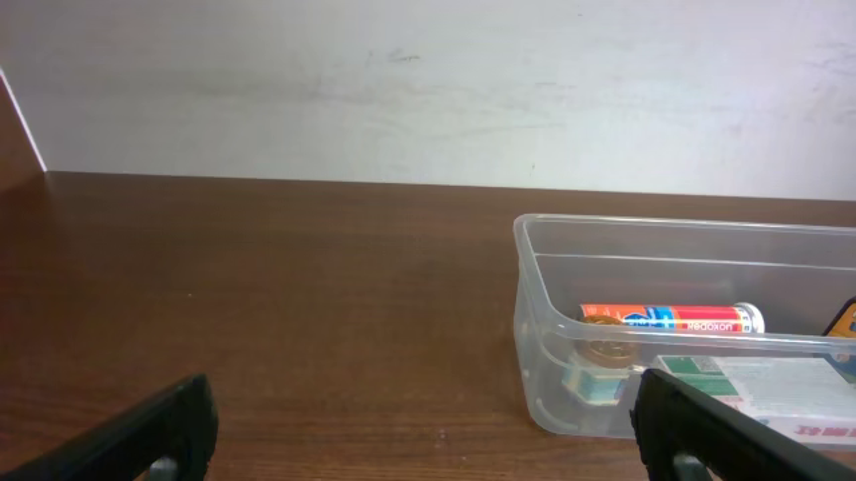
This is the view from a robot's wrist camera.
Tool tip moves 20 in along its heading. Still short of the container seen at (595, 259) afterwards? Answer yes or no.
no
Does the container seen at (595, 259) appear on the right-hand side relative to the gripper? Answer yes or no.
yes
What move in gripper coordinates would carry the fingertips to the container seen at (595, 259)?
5.3 in right, 3.7 in down, 9.3 in forward
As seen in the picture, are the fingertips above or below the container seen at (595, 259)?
below
